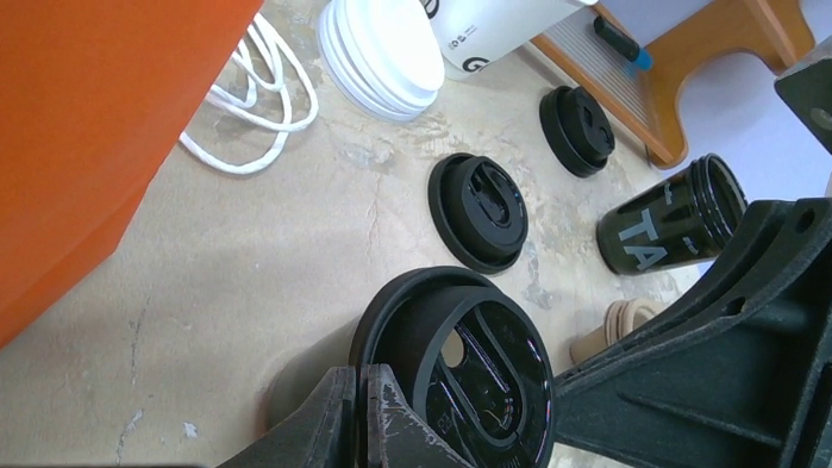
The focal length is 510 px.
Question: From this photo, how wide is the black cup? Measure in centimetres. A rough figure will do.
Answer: Roughly 7 cm

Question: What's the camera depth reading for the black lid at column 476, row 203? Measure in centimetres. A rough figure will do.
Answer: Roughly 34 cm

